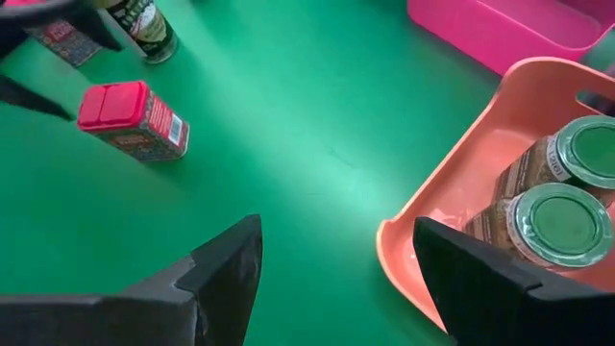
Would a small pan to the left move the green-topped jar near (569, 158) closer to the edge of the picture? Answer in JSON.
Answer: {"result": "yes"}
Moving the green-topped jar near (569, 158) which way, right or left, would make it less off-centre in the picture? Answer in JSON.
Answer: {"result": "left"}
